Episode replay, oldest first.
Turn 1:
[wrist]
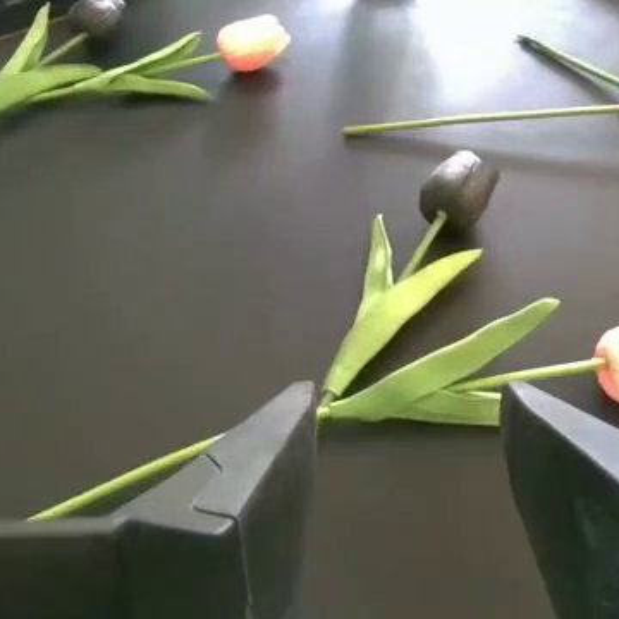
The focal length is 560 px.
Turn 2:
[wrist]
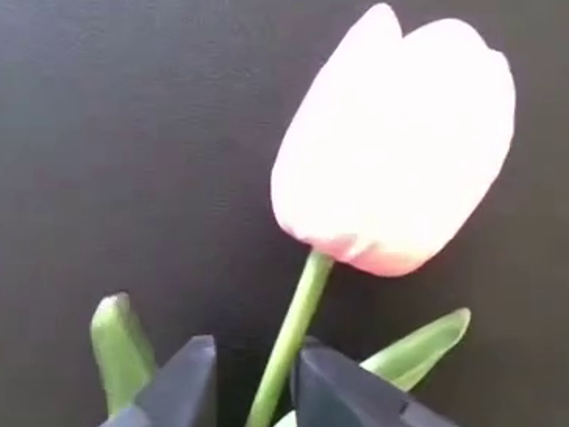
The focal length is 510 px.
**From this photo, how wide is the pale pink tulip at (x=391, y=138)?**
Around 3.8 cm across.

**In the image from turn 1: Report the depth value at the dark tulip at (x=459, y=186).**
The depth is 28.1 cm.

